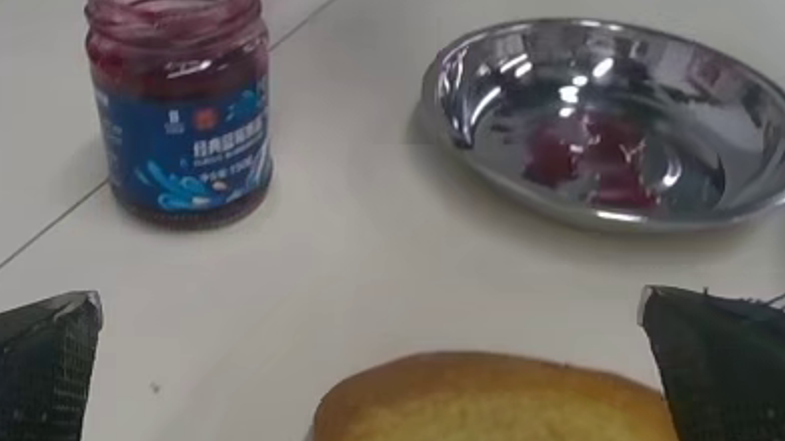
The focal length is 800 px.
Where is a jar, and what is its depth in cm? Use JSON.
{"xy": [177, 41], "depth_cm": 22.9}
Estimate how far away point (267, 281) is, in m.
0.257
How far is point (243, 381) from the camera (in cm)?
22.5
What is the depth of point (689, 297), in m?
0.093
